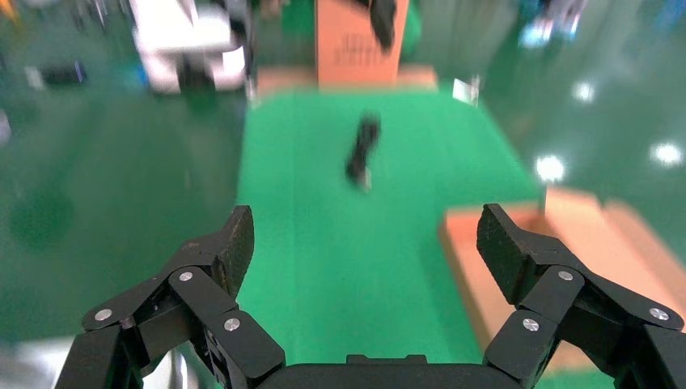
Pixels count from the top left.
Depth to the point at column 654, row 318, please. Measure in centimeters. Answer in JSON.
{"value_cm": 8.6}
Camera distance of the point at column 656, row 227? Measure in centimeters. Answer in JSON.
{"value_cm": 64.3}
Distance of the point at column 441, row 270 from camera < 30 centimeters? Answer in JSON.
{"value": false}
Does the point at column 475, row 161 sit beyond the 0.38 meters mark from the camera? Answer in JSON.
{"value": true}
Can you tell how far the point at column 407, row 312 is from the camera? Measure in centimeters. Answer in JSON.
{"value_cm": 51.0}
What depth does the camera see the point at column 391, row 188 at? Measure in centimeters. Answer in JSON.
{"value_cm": 67.7}
